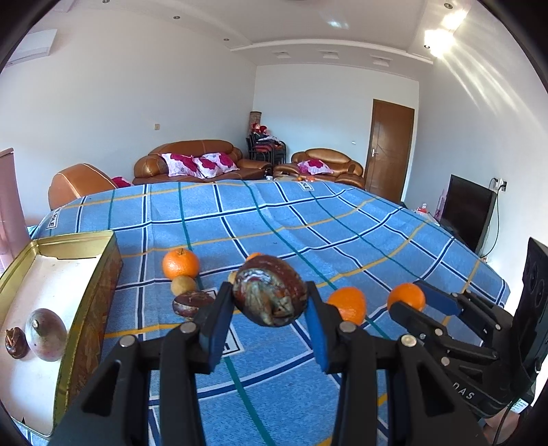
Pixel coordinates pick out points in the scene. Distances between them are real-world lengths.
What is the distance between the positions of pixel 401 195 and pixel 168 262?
4515mm

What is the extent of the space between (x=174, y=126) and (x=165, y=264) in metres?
3.074

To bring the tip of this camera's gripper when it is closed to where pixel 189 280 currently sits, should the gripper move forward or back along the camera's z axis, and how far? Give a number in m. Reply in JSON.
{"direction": "forward", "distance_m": 0.089}

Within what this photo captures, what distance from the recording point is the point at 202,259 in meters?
0.290

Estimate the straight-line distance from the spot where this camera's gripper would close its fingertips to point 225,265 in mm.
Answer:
163

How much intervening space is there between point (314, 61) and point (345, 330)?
475.3cm

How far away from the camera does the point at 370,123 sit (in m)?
3.319

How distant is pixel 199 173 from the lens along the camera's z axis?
238.9 cm

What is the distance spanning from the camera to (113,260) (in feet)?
0.705

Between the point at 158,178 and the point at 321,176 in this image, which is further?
the point at 321,176

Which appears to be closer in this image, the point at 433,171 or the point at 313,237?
the point at 313,237

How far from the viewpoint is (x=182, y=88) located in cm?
236.5

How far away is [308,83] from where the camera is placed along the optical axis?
3.434 metres

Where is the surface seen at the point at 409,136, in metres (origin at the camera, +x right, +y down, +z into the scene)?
(2.784, -1.940, 3.100)

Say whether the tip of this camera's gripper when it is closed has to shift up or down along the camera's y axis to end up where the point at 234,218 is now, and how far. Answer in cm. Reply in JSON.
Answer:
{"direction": "up", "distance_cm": 6.6}

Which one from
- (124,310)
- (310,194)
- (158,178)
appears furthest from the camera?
(158,178)

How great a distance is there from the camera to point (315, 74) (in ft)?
10.818

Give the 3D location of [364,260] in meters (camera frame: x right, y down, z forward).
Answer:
(0.159, 0.043, 0.316)

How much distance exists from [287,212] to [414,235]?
10.88 inches

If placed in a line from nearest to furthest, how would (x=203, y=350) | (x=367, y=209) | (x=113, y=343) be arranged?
(x=203, y=350) → (x=113, y=343) → (x=367, y=209)

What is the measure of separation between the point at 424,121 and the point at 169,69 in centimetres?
431.9

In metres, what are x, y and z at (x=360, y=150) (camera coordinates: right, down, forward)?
(1.810, -1.642, 3.597)

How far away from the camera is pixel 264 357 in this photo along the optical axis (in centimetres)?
16.2

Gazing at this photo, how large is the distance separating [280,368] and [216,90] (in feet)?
13.061

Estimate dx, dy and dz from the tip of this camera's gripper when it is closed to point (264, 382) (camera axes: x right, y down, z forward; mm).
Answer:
(-3, 85, 9)

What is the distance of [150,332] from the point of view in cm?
16.5
